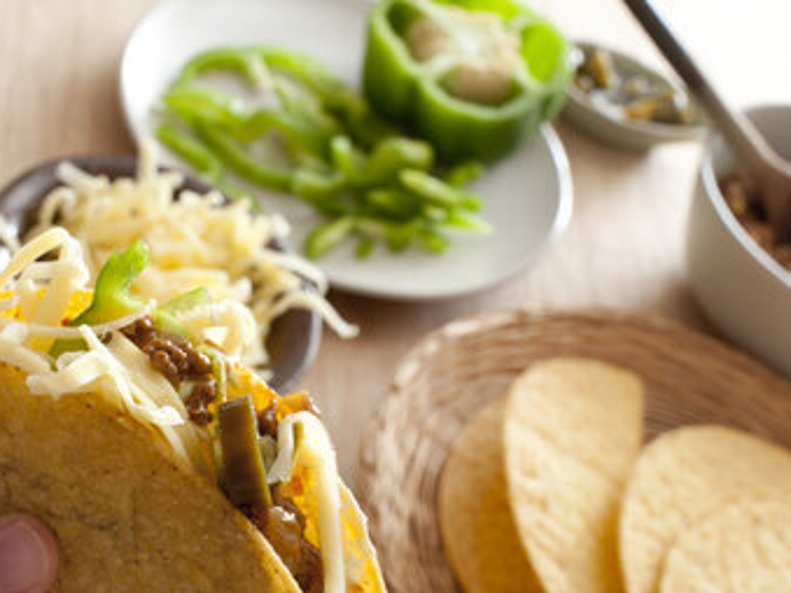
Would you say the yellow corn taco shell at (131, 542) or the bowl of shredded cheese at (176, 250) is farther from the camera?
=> the bowl of shredded cheese
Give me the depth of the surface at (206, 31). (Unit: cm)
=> 61.9 centimeters
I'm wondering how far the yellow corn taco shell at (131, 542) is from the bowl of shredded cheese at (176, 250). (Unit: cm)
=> 14.4 centimeters
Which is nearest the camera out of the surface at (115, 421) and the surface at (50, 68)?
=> the surface at (115, 421)
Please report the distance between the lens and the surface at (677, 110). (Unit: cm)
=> 65.9 centimeters
